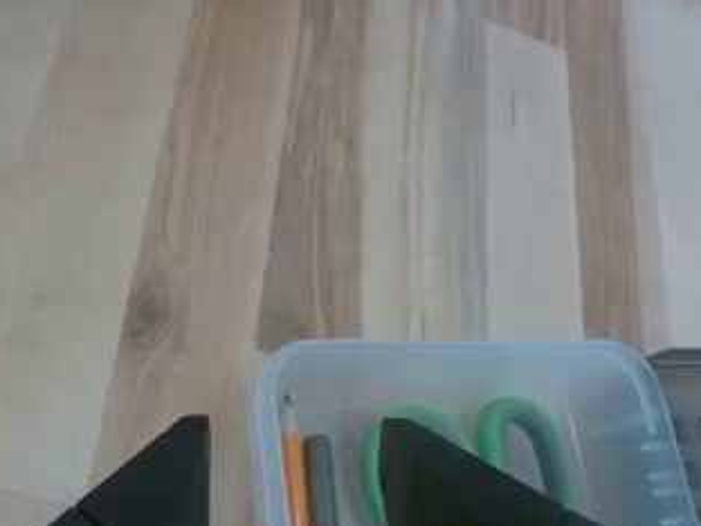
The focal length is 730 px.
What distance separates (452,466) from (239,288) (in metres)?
0.16

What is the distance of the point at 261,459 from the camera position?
189 millimetres

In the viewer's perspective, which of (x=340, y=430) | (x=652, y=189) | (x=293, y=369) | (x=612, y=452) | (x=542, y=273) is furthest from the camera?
(x=652, y=189)

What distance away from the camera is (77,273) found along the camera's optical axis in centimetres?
22.0

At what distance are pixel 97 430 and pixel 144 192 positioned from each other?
0.08 meters

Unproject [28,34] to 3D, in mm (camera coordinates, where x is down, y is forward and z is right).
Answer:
(-81, 249, -114)

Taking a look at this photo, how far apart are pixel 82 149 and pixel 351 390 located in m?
0.12

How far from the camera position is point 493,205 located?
1.013 ft

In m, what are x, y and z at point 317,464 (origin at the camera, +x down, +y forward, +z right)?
(0.062, 0.222, -0.010)

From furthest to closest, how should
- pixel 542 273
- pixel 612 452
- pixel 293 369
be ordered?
pixel 542 273 > pixel 612 452 > pixel 293 369

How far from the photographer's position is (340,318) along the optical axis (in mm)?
255

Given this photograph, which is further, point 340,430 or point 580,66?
point 580,66

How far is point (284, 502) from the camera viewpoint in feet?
0.61

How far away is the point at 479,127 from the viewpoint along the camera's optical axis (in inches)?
12.81

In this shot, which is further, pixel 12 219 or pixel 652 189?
pixel 652 189

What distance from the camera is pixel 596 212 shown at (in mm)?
334

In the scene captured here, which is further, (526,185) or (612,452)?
(526,185)

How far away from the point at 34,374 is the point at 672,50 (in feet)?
1.17

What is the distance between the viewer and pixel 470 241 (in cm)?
29.6

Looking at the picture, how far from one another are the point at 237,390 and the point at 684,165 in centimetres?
25.2

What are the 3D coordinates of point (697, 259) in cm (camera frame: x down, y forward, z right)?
(0.0, 34.8, 14.9)

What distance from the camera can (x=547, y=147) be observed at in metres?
0.34

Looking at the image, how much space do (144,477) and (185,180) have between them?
7.26 inches
